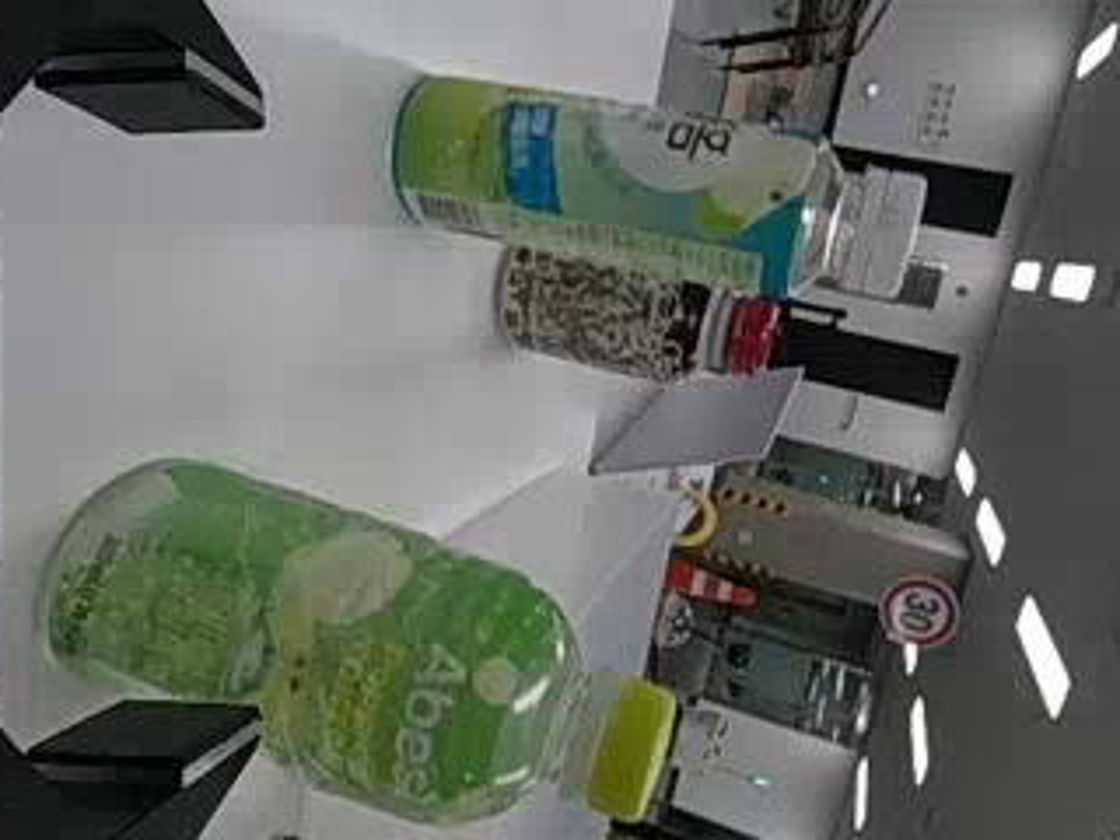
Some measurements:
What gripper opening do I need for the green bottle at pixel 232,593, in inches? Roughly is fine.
About 2 inches, judging by the image.
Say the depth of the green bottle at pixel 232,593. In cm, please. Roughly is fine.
17 centimeters.
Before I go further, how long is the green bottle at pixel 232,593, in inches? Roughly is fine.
6 inches.
